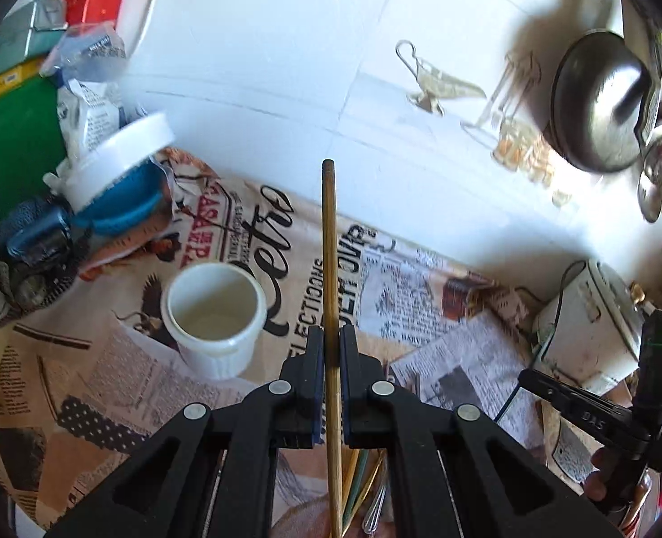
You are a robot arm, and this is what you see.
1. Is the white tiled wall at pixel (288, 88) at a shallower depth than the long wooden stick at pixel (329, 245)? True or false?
False
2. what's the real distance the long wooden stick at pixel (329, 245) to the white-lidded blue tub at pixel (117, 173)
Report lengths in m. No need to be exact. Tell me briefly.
approx 0.27 metres
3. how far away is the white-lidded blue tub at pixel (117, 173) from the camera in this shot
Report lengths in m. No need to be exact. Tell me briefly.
About 0.22 metres from the camera.
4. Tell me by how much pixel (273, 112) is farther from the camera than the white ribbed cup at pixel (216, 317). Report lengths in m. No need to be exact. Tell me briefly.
About 0.08 metres.
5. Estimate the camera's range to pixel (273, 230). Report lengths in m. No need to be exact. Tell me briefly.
About 0.43 metres.
